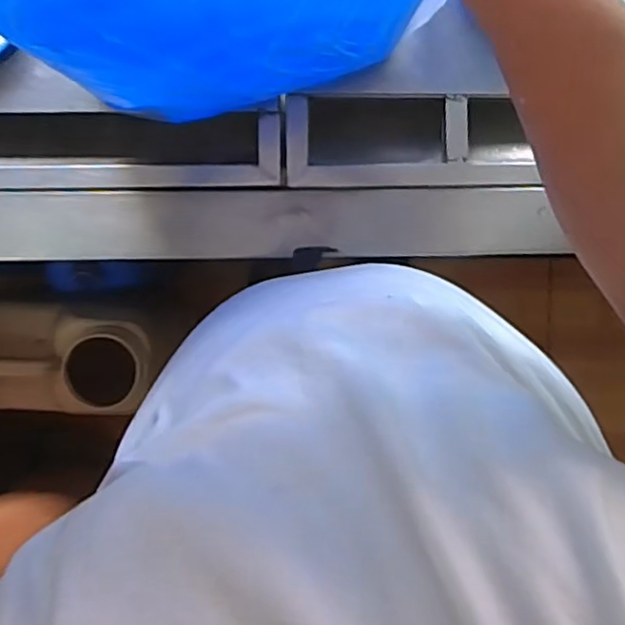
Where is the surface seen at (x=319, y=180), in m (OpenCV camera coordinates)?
(0.008, -0.152, 0.743)

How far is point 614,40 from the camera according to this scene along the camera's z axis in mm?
256

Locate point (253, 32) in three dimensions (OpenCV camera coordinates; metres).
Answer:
(-0.040, -0.192, 0.438)

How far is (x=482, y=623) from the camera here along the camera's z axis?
0.21 metres

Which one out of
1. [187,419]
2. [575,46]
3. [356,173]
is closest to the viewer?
[575,46]

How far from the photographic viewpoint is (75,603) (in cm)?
23.2

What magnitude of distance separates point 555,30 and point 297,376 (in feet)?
0.68

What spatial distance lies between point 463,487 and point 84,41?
12.96 inches

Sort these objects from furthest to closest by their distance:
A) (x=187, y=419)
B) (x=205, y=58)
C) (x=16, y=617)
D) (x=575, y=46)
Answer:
(x=205, y=58)
(x=187, y=419)
(x=575, y=46)
(x=16, y=617)

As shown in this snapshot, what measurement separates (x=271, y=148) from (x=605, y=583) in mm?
613

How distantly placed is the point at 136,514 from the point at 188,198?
1.806 ft

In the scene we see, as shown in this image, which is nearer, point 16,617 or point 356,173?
point 16,617

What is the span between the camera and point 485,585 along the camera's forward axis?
0.22 m

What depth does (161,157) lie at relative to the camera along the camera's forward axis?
2.565 feet

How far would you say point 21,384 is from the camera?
1.02 metres

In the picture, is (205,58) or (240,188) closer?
(205,58)

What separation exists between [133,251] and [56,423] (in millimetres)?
427

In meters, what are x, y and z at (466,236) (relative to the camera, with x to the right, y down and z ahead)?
(0.175, -0.088, 0.738)

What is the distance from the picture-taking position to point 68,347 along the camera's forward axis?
0.99 m

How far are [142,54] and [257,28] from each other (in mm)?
79

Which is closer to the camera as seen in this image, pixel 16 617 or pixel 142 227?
pixel 16 617

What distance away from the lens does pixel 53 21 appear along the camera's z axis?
363mm

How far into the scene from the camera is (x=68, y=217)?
0.78 m
